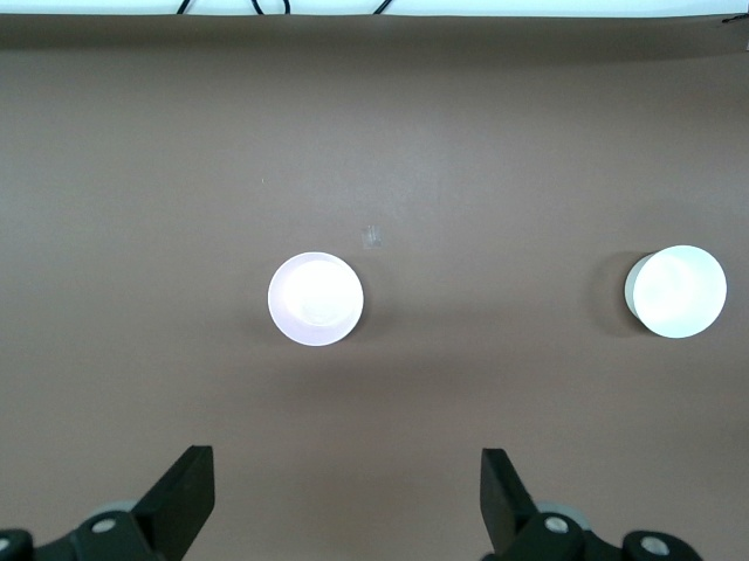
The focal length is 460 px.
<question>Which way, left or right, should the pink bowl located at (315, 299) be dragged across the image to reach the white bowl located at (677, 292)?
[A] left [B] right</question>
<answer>[B] right</answer>
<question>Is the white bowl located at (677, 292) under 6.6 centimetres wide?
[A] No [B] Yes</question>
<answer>[A] No</answer>
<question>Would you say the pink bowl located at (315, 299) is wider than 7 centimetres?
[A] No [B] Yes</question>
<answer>[B] Yes</answer>
